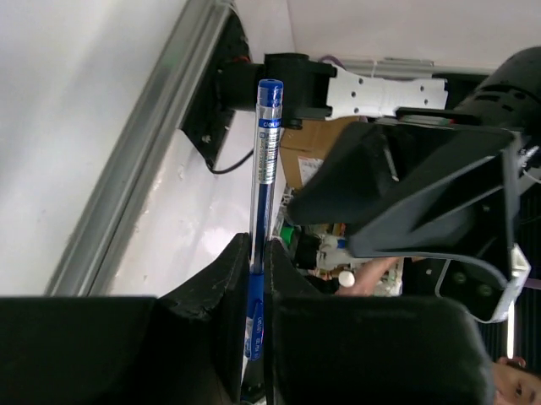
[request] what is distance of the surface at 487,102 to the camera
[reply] about 0.195 m
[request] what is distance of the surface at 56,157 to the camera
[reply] about 0.251 m
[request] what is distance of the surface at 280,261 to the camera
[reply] about 0.109 m
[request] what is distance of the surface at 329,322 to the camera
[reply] about 0.032 m
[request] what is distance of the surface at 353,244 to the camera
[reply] about 0.135 m
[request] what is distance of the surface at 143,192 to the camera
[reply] about 0.354 m
